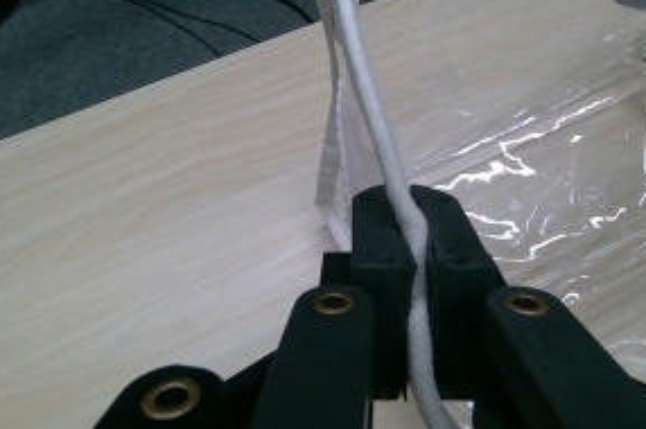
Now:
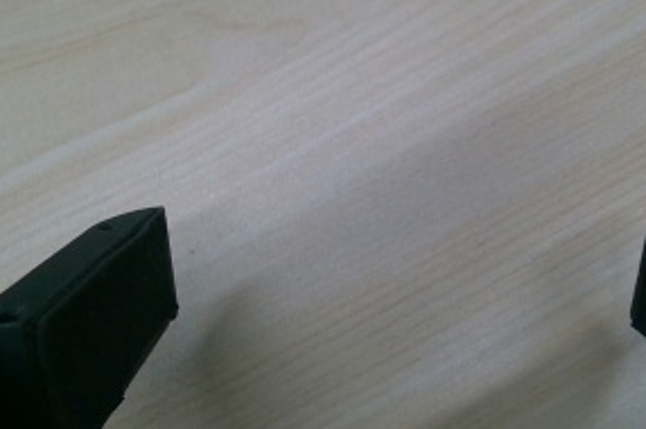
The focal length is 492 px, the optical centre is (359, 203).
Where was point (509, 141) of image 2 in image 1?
out of view
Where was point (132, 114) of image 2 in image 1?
out of view
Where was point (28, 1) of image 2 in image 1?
out of view
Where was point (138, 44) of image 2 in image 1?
out of view
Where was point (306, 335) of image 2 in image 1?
out of view
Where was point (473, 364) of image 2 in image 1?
out of view
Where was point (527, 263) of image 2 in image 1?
out of view
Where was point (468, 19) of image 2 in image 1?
out of view
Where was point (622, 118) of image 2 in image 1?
out of view
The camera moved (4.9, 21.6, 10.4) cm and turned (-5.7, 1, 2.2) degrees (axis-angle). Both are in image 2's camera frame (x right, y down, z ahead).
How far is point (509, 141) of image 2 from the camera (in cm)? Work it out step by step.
In image 1: out of view, so can't triangulate
Depth by eye ≈ 12.2 cm
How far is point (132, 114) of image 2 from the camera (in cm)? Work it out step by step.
In image 1: out of view, so can't triangulate
Depth by eye ≈ 12.9 cm
